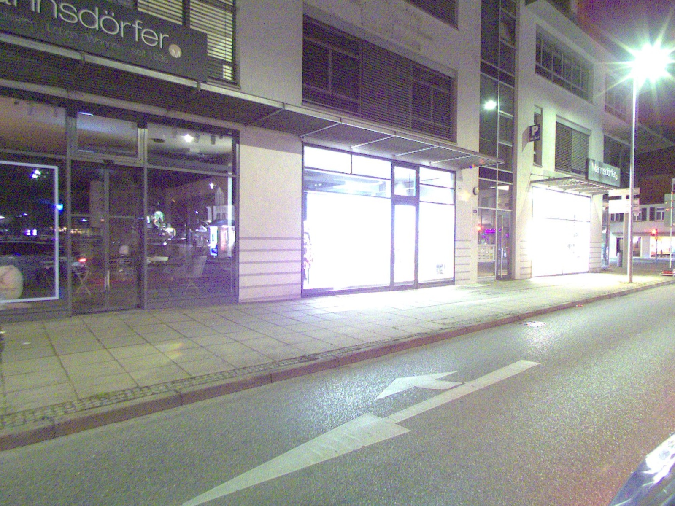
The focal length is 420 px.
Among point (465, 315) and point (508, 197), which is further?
point (508, 197)

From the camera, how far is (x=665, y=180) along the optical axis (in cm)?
4471

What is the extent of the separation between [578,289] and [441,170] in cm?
540

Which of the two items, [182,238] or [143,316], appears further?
[182,238]

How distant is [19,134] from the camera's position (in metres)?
8.87

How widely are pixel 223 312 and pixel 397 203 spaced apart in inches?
238

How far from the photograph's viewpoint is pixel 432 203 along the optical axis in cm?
1537

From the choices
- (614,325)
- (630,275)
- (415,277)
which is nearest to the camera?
(614,325)

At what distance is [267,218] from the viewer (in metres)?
9.05

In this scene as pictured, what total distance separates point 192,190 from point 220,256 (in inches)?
114

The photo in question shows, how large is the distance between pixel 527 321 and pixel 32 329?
8356mm

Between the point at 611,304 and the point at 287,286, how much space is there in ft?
26.4

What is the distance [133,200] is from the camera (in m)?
13.8

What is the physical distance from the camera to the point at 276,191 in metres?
9.21

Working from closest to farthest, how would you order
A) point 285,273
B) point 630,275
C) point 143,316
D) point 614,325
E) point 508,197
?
1. point 143,316
2. point 614,325
3. point 285,273
4. point 508,197
5. point 630,275

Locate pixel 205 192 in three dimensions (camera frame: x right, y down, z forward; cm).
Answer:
(-393, -175, 1232)

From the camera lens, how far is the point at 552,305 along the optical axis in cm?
975

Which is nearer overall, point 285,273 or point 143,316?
point 143,316

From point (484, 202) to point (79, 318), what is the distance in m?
14.9

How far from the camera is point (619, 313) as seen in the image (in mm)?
9289

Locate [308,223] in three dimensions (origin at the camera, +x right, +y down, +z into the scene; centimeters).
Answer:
(-73, -70, 1029)

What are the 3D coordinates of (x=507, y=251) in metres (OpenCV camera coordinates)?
(6.59, -0.06, 16.52)

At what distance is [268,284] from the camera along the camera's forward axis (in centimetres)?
910
